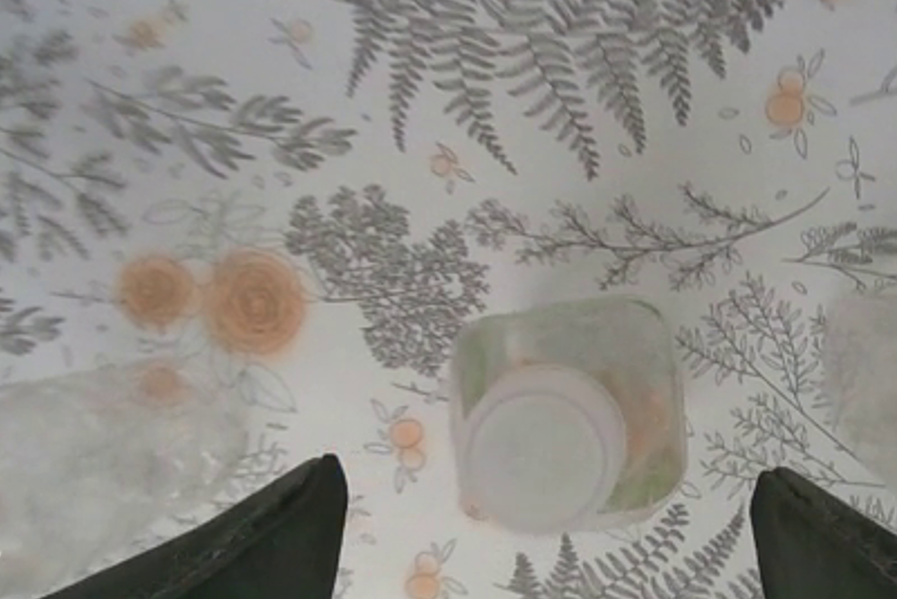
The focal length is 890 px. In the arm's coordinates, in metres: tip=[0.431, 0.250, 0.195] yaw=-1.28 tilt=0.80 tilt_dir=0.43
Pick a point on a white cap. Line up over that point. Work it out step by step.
White cap: at (541, 449)
Going straight down, the gripper lands at: (563, 456)
Gap right in the image ~ -0.005 m
Gap up in the image ~ 0.001 m
Image right, in the arm's axes = (cos(yaw), sin(yaw)) = (cos(-1.28), sin(-1.28)) = (0.287, -0.958)
Image up, in the arm's axes = (-sin(yaw), cos(yaw)) = (0.958, 0.287)
Move = gap right * image right + gap up * image up = -0.005 * (0.287, -0.958) + 0.001 * (0.958, 0.287) = (0.000, 0.005) m
New position = tip + move = (0.431, 0.250) + (0.000, 0.005) = (0.431, 0.255) m
Length of the move = sqrt(0.000**2 + 0.005**2) = 0.005 m
Lined up already (within 0.02 m)? 0.005 < 0.02, so yes
